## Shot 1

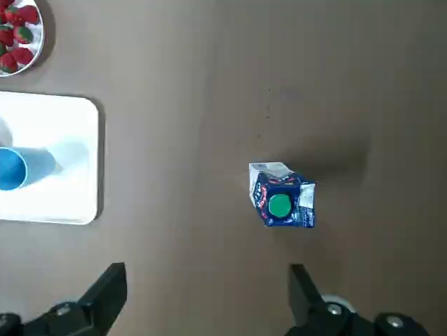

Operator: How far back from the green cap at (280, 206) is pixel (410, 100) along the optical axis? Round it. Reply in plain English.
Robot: 0.17 m, approximately.
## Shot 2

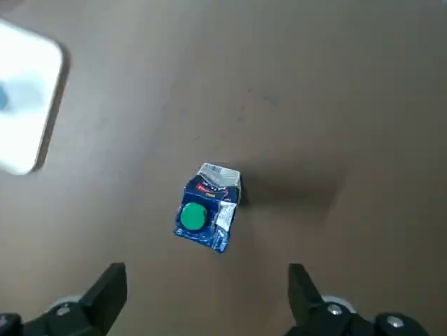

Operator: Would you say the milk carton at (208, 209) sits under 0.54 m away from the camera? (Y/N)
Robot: Y
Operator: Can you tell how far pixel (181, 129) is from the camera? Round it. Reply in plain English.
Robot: The depth is 0.52 m.
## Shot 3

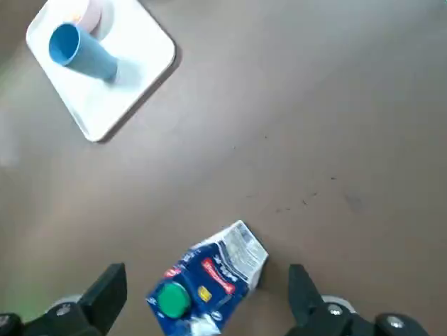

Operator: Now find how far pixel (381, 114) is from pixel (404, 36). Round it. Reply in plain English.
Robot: The distance is about 0.12 m.
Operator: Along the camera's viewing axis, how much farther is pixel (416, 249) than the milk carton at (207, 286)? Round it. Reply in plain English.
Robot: By about 0.09 m.
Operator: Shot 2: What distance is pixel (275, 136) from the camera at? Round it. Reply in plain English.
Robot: It's about 0.51 m away.
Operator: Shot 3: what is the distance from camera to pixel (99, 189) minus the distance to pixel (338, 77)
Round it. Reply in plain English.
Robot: Approximately 0.14 m.
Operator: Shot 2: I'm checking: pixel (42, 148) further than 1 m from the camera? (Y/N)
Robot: N
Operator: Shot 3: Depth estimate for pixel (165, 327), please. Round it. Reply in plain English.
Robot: Roughly 0.28 m.
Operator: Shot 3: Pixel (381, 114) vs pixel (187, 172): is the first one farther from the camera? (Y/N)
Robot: N
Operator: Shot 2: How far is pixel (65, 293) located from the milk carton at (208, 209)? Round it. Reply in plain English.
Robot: 0.46 m or so.
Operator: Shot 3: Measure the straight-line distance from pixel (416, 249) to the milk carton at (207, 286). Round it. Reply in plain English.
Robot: Somewhere around 0.29 m.
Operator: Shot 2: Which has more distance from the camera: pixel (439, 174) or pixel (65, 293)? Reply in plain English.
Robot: Pixel (65, 293), it's more distant.
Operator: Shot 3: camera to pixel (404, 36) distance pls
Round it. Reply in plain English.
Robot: Roughly 0.39 m.
